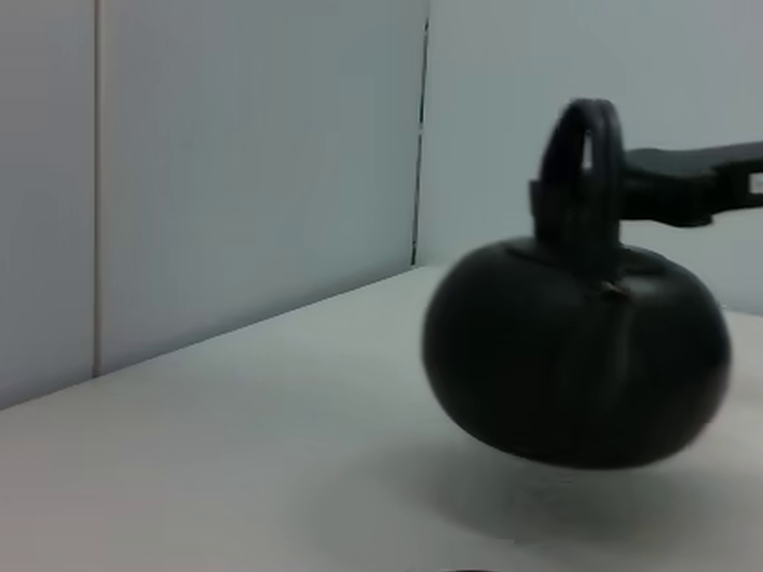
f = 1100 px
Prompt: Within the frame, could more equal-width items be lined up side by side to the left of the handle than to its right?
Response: yes

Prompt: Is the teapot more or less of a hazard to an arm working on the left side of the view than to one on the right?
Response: less

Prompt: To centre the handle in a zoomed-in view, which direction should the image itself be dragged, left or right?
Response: left

